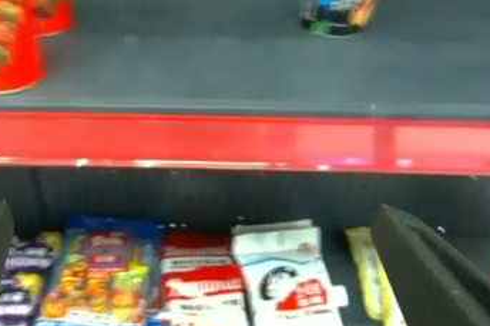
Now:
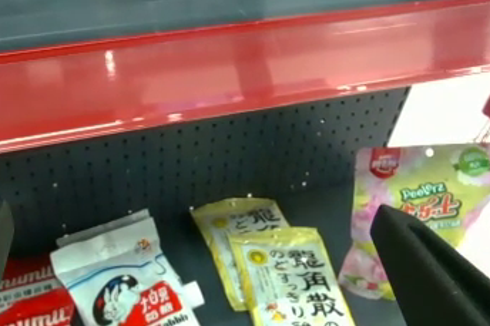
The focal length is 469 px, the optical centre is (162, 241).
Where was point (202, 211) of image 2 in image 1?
[356, 232]
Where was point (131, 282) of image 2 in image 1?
[292, 273]
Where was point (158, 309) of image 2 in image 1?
[310, 299]
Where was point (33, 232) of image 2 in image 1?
[219, 217]
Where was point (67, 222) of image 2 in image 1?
[246, 215]
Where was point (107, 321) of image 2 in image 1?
[268, 297]
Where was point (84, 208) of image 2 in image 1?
[261, 207]
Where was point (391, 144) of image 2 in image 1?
out of view
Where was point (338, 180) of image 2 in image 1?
out of view
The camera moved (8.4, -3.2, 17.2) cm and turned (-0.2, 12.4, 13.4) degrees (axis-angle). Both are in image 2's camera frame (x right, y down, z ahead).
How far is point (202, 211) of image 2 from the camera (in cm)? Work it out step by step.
Same point in image 1: (356, 232)
Lens distortion: small
Corrected for the turn = (356, 232) rotated by (0.2, -12.4, -13.4) degrees = (239, 200)
Parallax in x = 239 - 202 = 37 px
Pixels from centre = 239 - 162 = 77 px
Depth = (focal length × move right - pixels from centre × move ahead) / parallax = (469 × 8.4 - 77 × 17.2) / 37 = (3939.6 - 1324.4) / 37 = 2615.2 / 37 = 70.7 cm
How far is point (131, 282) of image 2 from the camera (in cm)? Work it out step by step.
Same point in image 1: (292, 273)
Lens distortion: small
Corrected for the turn = (292, 273) rotated by (0.2, -12.4, -13.4) degrees = (192, 252)
Parallax in x = 192 - 131 = 61 px
Pixels from centre = 192 - 162 = 30 px
Depth = (focal length × move right - pixels from centre × move ahead) / parallax = (469 × 8.4 - 30 × 17.2) / 61 = (3939.6 - 516) / 61 = 3423.6 / 61 = 56.1 cm
